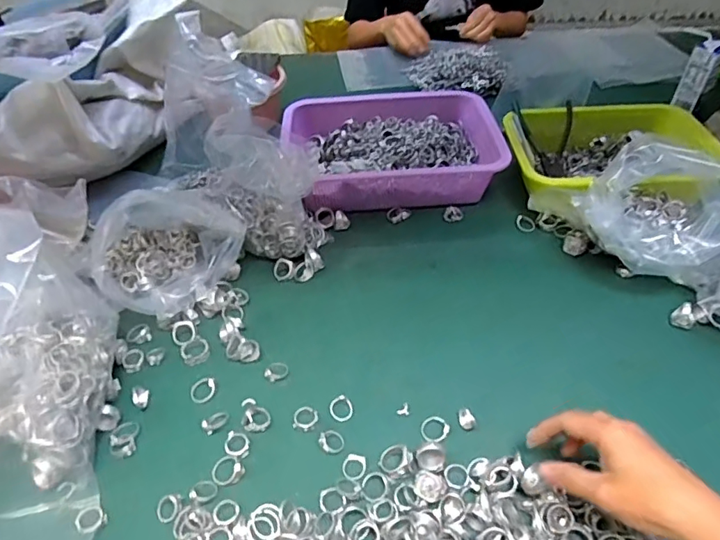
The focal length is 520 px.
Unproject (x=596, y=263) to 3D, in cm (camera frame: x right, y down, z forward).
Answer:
(29.2, -0.8, 64.2)

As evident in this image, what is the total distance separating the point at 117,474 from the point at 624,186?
0.592m

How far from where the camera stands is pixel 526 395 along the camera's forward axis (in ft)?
1.720

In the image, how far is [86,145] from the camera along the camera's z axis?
2.402 feet

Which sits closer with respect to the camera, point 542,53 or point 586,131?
point 586,131

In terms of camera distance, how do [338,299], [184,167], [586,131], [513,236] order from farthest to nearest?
[586,131]
[184,167]
[513,236]
[338,299]

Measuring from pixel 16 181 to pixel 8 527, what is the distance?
0.456 m

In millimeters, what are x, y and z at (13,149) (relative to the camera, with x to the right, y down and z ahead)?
(-465, -161, 697)

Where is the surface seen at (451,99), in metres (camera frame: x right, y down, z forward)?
(0.143, -0.266, 0.808)

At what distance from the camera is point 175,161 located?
29.97 inches

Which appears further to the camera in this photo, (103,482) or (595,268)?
(595,268)

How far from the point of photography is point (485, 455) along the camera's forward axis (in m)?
0.460

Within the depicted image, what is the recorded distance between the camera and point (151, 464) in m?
0.460

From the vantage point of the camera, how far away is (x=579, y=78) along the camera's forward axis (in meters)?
0.762

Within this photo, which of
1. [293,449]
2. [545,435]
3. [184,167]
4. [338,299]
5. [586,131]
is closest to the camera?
[545,435]

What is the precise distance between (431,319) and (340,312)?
0.103 meters

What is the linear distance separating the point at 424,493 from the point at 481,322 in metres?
0.222

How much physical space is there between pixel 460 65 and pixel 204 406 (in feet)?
2.650

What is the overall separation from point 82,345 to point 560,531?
452 millimetres

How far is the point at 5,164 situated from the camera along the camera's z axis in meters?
0.698

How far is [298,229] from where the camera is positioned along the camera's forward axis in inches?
23.99

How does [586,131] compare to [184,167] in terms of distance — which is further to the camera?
[586,131]

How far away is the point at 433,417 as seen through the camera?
0.483m
